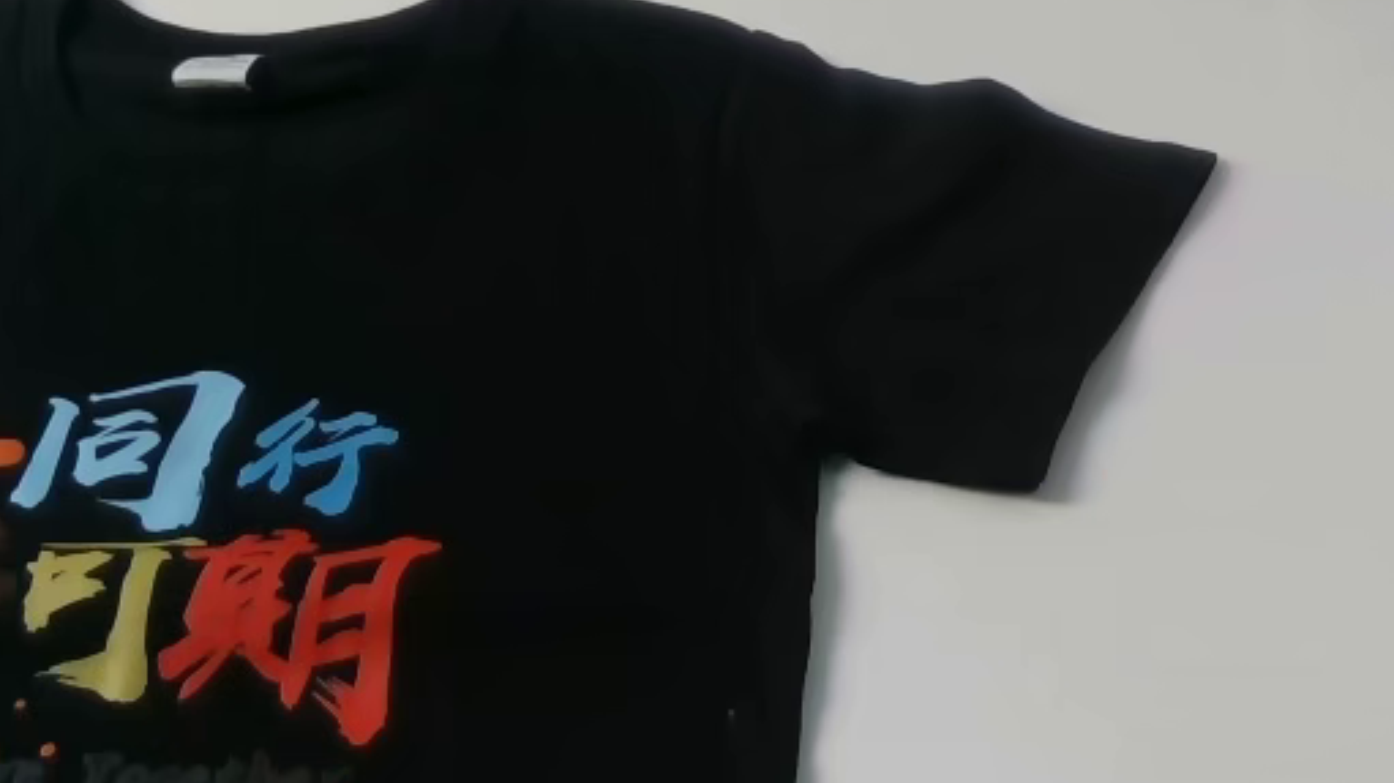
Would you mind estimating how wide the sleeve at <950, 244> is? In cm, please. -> 13.2
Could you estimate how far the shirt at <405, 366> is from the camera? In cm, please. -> 50.9
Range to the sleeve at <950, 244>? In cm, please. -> 54.3
